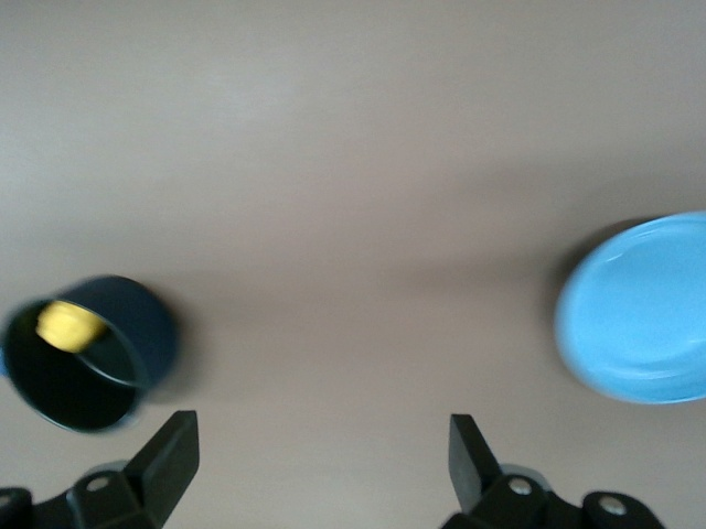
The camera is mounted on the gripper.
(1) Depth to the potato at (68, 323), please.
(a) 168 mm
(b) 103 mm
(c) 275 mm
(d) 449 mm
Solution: d
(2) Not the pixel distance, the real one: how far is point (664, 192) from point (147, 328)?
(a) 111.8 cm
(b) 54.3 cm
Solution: b
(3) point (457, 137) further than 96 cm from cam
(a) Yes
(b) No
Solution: b
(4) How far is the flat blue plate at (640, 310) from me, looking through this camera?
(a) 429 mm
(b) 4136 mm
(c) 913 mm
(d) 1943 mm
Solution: a
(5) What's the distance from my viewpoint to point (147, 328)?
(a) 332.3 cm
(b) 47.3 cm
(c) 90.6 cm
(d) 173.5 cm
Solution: b
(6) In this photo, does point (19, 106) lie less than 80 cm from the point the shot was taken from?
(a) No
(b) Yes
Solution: b
